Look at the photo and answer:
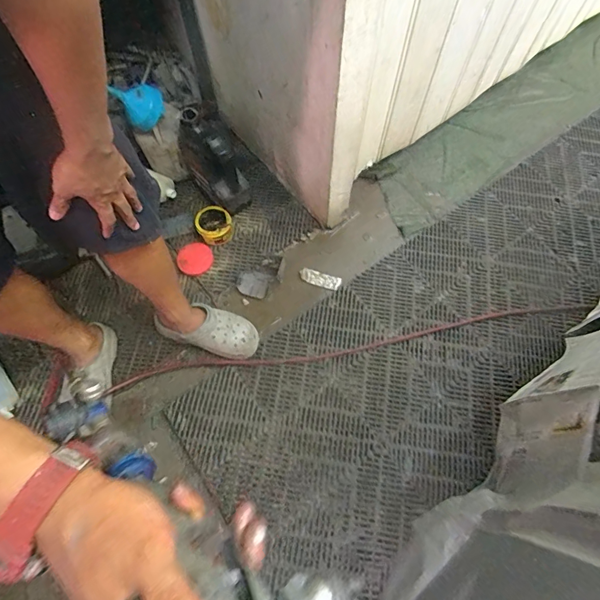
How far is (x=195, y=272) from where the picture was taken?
46.26 inches

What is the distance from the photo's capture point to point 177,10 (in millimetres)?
961

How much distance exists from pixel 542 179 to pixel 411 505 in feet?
3.412

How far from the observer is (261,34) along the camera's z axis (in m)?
0.827

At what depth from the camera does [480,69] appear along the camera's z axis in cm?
112.5

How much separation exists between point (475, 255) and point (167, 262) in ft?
2.811

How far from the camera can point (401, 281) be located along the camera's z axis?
1.144 m

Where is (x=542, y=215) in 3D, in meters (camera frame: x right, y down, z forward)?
(0.742, -0.259, 1.157)

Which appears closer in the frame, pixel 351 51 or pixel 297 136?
pixel 351 51

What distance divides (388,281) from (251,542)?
3.076 ft

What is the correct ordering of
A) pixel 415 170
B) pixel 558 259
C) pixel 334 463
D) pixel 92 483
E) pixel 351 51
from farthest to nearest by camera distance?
pixel 415 170, pixel 558 259, pixel 334 463, pixel 351 51, pixel 92 483

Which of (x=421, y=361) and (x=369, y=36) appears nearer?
(x=369, y=36)

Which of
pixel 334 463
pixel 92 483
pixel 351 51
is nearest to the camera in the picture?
pixel 92 483

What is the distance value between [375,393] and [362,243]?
1.489 feet

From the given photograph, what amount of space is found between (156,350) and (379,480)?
0.652 m

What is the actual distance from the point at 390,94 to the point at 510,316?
2.230ft

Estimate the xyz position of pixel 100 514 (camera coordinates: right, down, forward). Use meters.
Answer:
(-0.116, 0.125, 0.247)

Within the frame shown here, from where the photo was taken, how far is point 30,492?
0.254 m

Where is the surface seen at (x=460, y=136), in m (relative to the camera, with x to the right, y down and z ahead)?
(0.558, -0.567, 1.317)

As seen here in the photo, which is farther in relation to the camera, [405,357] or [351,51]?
[405,357]

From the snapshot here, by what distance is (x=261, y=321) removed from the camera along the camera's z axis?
44.33 inches

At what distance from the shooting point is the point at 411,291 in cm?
112.9

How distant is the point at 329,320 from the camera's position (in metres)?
1.122
